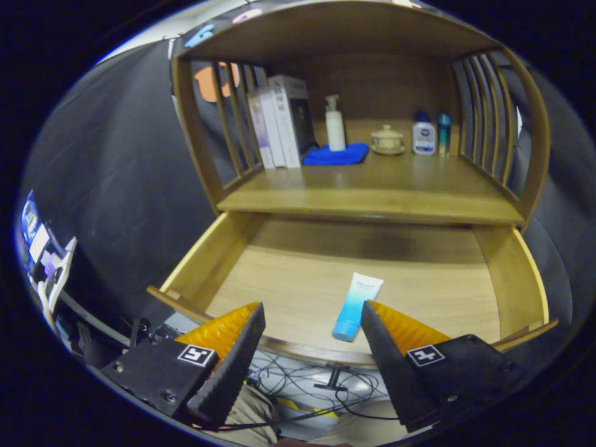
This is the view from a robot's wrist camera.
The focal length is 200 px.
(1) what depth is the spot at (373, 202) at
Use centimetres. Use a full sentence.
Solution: From the viewpoint of this photo, the spot at (373, 202) is 27 cm away.
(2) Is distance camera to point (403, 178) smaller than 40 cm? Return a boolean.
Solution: true
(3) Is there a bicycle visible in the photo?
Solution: No
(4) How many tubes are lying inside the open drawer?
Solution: One tube
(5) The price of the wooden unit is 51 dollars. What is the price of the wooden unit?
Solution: The price of the wooden unit is 51 dollars.
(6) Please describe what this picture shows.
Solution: The picture shows a two-fingered gripper in front of a wooden unit with an open drawer holding a blue and white tube, and a shelf above it bearing books, bottles, a blue cloth and a small lidded vessel.
